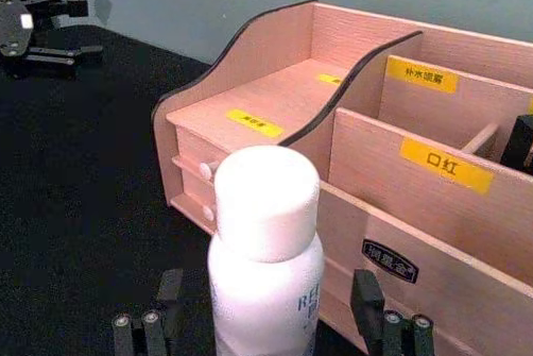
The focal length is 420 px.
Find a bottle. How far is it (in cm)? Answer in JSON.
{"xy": [267, 258], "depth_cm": 13.6}
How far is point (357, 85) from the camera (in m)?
0.279
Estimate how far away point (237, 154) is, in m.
0.146
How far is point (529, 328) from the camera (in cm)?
16.6
